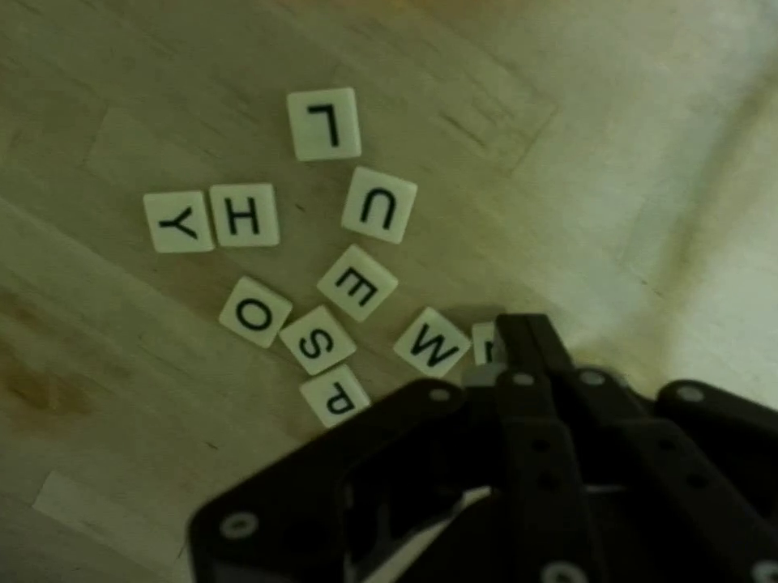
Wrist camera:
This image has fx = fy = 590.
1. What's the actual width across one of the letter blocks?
0.019 m
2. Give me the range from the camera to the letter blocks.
0.182 m
